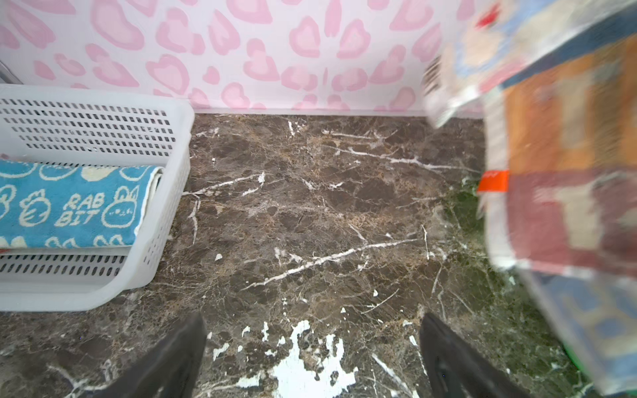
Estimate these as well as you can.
Prompt: Compared with the jaws, is the blue towel at pixel column 65, row 208 on the left or the right?
Response: Left

Prompt: By how much should the gripper move forward to bring its tips level with the blue towel at pixel column 65, row 208?
Response: 22.5 cm

